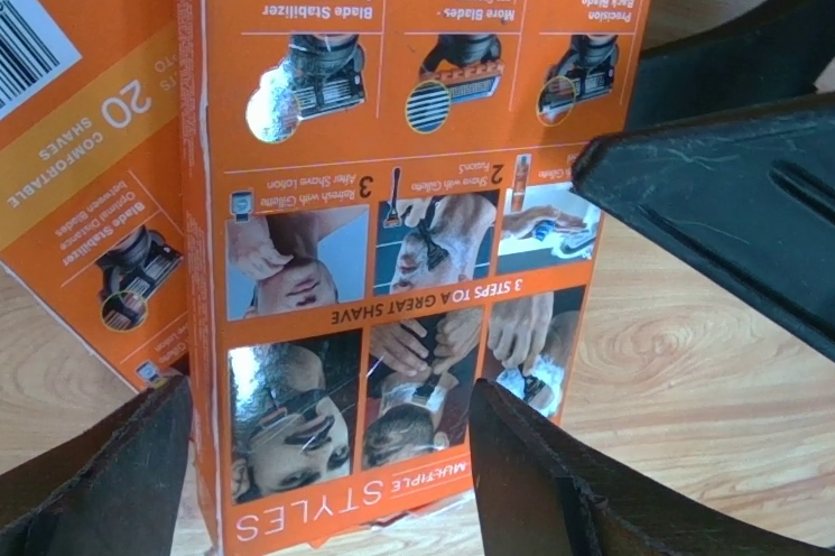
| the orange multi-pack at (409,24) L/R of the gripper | Right. |
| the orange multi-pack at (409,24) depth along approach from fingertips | 1.7 in. |
